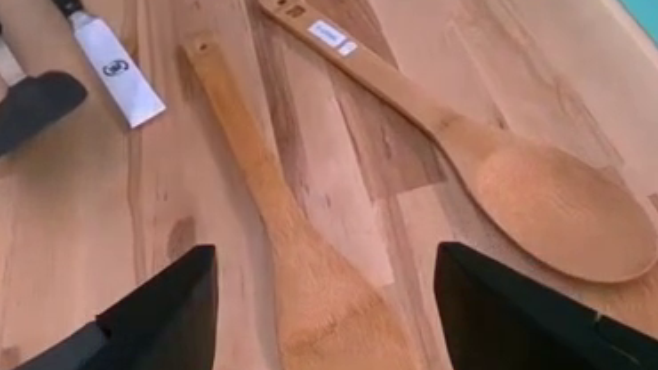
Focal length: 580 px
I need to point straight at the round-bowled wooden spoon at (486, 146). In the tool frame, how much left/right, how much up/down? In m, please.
right: 0.100 m, down: 0.043 m
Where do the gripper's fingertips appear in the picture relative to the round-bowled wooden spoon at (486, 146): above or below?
below
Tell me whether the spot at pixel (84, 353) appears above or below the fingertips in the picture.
below
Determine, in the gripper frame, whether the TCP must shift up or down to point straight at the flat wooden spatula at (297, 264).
down
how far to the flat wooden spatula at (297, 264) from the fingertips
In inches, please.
7.9 in
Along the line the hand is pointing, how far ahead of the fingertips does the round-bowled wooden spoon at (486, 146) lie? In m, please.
0.201 m
